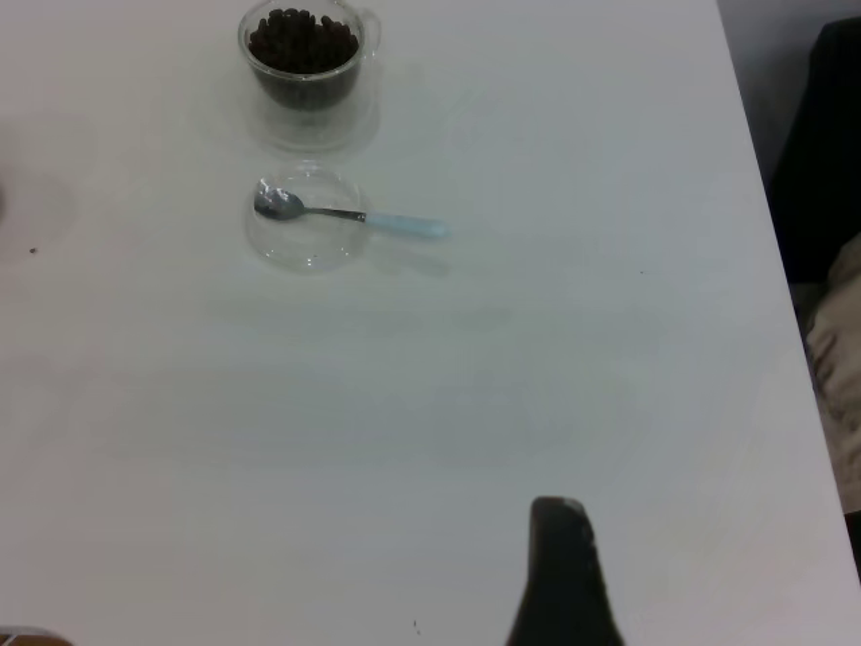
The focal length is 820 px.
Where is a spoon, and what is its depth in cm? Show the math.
Pixel: (276, 202)
Edge pixels: (255, 196), (429, 238)
Apparent size = √((429 - 255)² + (238 - 196)²) = 179 px
Actual size ≈ 12.4 cm
Depth = focal length × actual size / apparent size = 820 × 12.4 / 179 = 56.8 cm
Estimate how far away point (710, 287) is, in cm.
55.1
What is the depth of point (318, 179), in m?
0.580
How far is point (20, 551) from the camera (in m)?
0.442
